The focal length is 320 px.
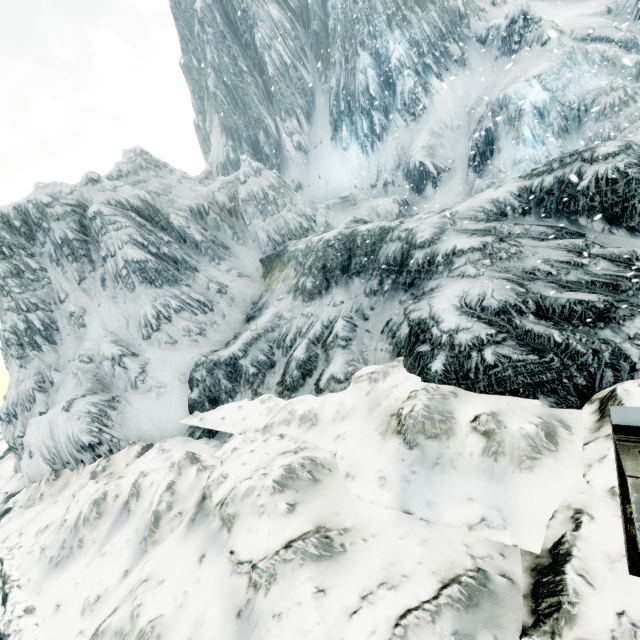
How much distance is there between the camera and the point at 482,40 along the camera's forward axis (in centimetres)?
2142

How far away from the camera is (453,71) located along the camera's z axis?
2164cm

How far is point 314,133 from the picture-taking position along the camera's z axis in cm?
2919

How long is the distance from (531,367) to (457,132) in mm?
19547

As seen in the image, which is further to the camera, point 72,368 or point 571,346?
point 72,368

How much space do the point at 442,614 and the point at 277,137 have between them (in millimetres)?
34269

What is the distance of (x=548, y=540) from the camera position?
175 inches

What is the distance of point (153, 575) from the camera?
21.3 ft

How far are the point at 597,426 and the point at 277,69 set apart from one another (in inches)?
1377

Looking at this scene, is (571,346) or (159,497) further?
(159,497)

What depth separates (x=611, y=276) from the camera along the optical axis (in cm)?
718

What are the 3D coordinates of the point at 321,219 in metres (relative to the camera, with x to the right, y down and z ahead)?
(0.10, -6.38, 20.31)

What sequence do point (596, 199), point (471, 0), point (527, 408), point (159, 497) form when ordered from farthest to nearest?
1. point (471, 0)
2. point (596, 199)
3. point (159, 497)
4. point (527, 408)

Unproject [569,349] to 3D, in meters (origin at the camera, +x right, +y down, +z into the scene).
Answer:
(5.11, 0.60, 6.55)

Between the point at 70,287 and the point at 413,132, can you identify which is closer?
the point at 70,287

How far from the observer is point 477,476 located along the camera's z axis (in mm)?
5566

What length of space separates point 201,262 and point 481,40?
2363cm

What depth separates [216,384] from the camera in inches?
475

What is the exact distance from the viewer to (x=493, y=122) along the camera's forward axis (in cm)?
1683

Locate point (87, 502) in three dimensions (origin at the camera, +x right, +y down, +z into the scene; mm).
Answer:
(-6545, 5137, 9008)

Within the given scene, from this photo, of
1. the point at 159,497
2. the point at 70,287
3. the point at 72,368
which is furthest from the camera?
the point at 70,287

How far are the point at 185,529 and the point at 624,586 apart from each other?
7.69 meters

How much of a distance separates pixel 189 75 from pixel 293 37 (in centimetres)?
1607
